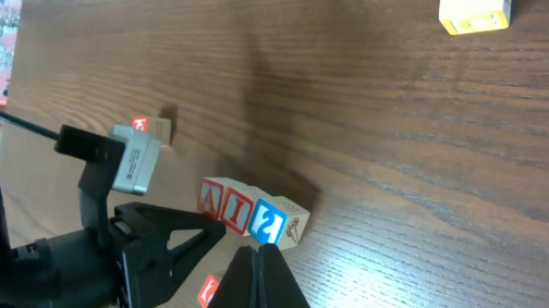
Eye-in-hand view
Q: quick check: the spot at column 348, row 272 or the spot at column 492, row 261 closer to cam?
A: The spot at column 492, row 261 is in front.
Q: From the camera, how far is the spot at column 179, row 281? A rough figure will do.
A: The depth is 10 in.
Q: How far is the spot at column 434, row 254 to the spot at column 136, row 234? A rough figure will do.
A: The distance is about 7 in.
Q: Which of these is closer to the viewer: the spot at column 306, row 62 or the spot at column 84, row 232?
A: Should be the spot at column 84, row 232.
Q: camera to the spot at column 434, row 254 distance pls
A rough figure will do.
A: It's 9 in away.
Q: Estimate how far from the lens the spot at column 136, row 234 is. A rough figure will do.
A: The camera is 9 in from the spot at column 136, row 234.
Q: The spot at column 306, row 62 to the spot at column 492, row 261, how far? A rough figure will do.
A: Around 7 in, point to point.
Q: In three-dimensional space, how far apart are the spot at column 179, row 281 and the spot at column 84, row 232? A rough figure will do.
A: Around 3 in.
